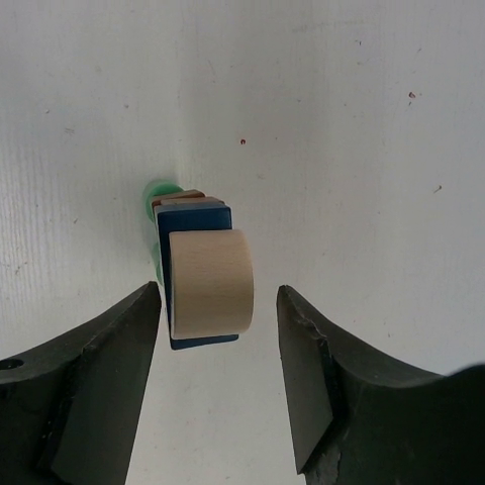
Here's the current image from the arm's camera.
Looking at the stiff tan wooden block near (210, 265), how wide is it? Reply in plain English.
Around 30 mm, I'd say.

